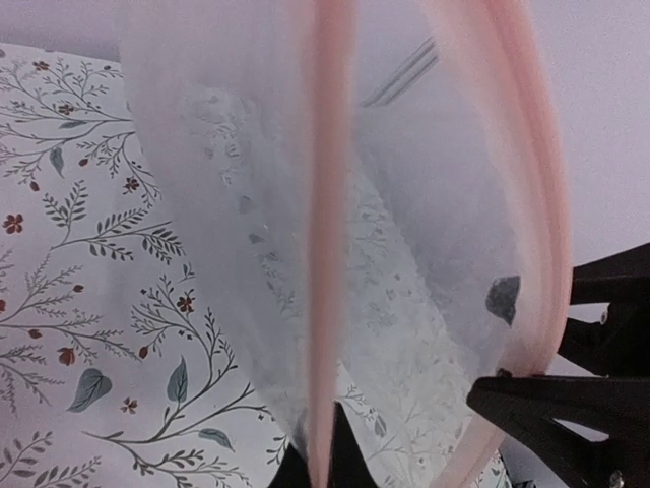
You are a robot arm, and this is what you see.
<question>What's the spatial distance between the surface at (102, 191) and the surface at (126, 318) (mm)? Use a full sentence.</question>
<answer>As the crow flies, the surface at (102, 191) to the surface at (126, 318) is 107 mm.</answer>
<question>How far does the camera sit from the surface at (179, 451) (mm)? Use a full sentence.</question>
<answer>From where the picture was taken, the surface at (179, 451) is about 177 mm away.</answer>
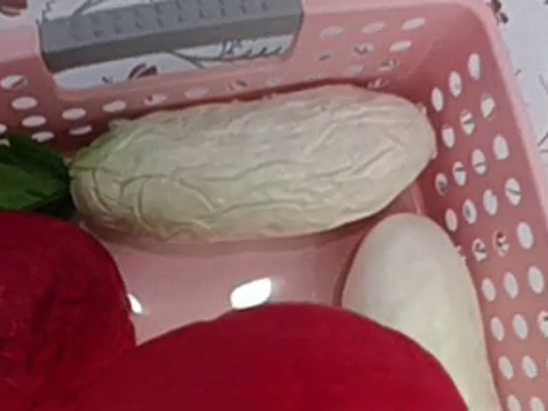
<question>What's the spatial distance between the surface at (324, 210) and the surface at (495, 229) (mm)? Use a full sentence.</question>
<answer>As the crow flies, the surface at (324, 210) to the surface at (495, 229) is 60 mm.</answer>
<question>How far does the camera sit from the surface at (324, 210) (mm)? Use a full sentence.</question>
<answer>From where the picture was taken, the surface at (324, 210) is about 221 mm away.</answer>
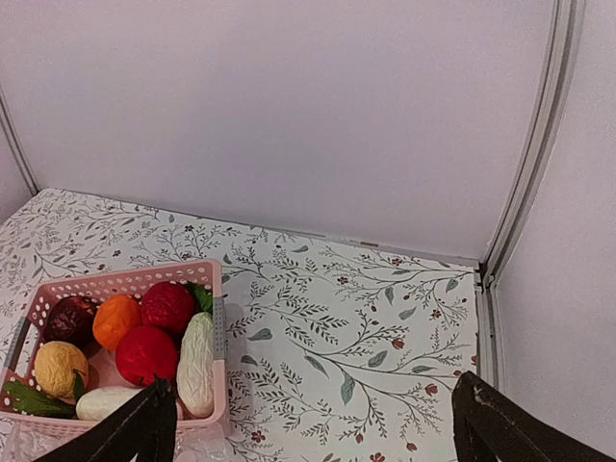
<question>What's the spatial distance between the surface at (65, 384) and the surface at (491, 47) (mm)? Use a full sentence.</question>
<answer>As the crow flies, the surface at (65, 384) to the surface at (491, 47) is 643 mm.</answer>
<question>How far does the camera sit from the surface at (375, 448) (mm)? Use a full sentence.</question>
<answer>From where the picture was taken, the surface at (375, 448) is about 284 mm away.</answer>
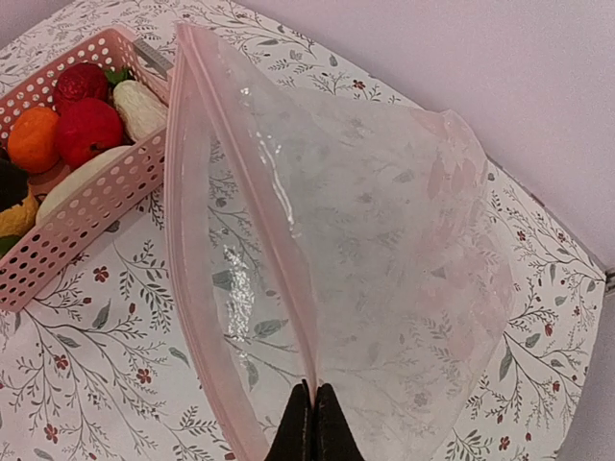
<question>What's the spatial distance between the surface at (365, 432) and the surface at (296, 148) (mm)? Use a full sentence.</question>
<answer>As the crow flies, the surface at (365, 432) to the surface at (296, 148) is 299 mm.</answer>
<question>How far does the camera sit from the surface at (372, 448) (mm)? Use a full sentence.</question>
<answer>From where the picture was taken, the surface at (372, 448) is about 245 mm away.</answer>
